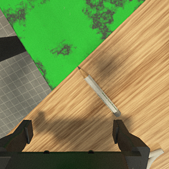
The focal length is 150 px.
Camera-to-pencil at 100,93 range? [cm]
18.4 centimeters
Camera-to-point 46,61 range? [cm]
17.8 centimeters
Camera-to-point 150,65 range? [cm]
18.0 centimeters
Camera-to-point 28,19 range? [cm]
16.2 centimeters
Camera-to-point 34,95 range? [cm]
110.2 centimeters
